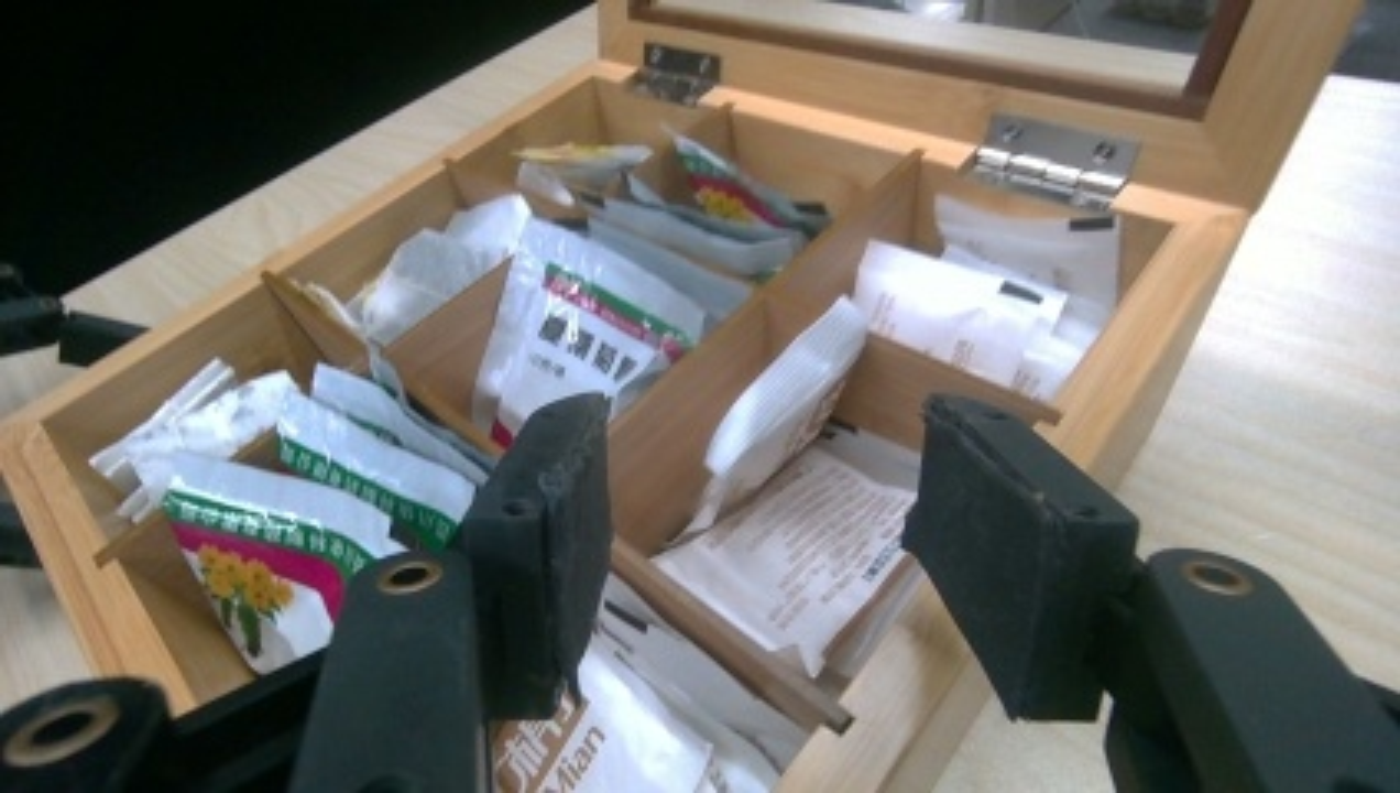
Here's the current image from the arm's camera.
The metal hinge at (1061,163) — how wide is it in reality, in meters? 0.018 m
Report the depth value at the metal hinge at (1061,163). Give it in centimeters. 18.5 cm
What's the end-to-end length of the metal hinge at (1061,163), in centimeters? 3.7 cm
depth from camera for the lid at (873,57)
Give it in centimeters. 21.2 cm
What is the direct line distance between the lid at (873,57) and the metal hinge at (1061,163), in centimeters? 6.4 cm
